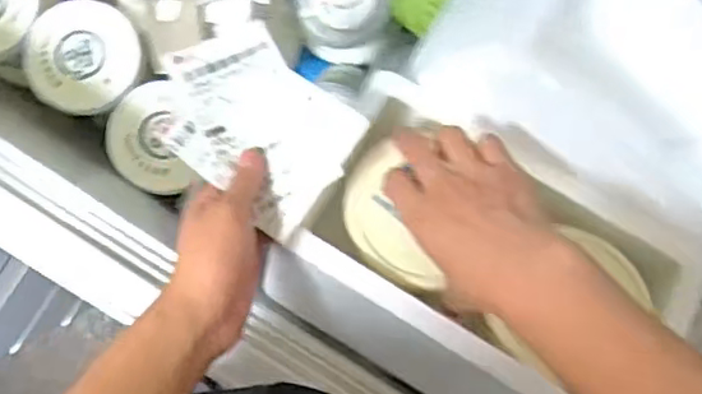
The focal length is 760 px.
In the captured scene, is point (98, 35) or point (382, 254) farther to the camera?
point (98, 35)

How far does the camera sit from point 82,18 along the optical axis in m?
0.813

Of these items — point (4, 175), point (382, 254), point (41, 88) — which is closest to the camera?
point (382, 254)

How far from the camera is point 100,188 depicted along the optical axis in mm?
816

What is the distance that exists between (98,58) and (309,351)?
404mm

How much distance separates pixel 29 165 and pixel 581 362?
46.7 cm

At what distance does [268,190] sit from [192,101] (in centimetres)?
8.2

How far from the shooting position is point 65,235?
0.623m

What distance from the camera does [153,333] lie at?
418 mm

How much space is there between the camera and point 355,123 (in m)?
0.504

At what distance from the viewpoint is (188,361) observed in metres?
0.429

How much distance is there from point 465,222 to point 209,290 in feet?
0.522

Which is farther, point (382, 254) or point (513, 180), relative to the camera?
point (382, 254)

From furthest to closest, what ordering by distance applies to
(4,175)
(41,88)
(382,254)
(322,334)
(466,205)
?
(41,88) > (322,334) > (4,175) > (382,254) > (466,205)

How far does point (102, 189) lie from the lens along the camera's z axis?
0.817 meters

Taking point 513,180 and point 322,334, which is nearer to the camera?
point 513,180

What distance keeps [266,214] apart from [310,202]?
0.101 ft

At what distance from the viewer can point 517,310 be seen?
16.41 inches

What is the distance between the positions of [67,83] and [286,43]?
242 mm

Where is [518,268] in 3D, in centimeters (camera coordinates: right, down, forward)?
(9.2, 3.9, 42.7)

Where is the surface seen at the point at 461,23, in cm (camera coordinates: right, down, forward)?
(9.2, -14.6, 63.7)

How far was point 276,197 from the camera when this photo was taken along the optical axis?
50.2 cm

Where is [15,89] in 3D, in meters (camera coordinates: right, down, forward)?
(-0.416, -0.133, 0.914)
